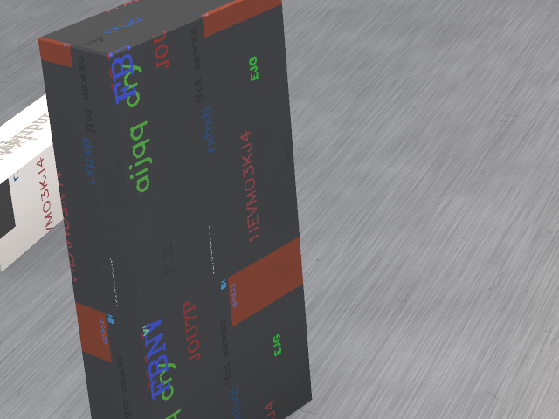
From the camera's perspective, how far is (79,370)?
2.357 feet

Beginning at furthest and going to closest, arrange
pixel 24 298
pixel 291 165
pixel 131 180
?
pixel 24 298, pixel 291 165, pixel 131 180

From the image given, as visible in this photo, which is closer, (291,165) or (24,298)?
(291,165)

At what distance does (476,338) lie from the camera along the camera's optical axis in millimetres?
719

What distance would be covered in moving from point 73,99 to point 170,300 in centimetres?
8.2

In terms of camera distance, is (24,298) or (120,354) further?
(24,298)

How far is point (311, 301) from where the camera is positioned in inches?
29.89

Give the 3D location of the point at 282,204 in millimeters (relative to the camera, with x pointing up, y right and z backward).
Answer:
(2, 1, -638)

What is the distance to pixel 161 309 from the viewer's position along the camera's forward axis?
599mm

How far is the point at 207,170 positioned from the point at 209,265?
0.119 ft

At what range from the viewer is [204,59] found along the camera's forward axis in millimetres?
587

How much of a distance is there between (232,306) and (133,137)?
0.09 m

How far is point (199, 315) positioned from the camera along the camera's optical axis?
616mm

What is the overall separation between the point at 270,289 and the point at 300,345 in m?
0.03

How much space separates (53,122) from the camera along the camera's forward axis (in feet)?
1.92

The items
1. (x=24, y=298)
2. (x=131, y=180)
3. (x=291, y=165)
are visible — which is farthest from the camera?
(x=24, y=298)

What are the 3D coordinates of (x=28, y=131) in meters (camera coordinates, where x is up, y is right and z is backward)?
(0.039, -0.126, -0.854)

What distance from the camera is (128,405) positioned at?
24.30 inches

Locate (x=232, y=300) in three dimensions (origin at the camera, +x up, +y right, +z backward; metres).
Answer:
(-0.034, -0.017, -0.629)

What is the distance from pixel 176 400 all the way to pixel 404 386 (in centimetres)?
11.3

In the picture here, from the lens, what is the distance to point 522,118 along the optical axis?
93.4 cm

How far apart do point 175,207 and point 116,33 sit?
0.215 ft
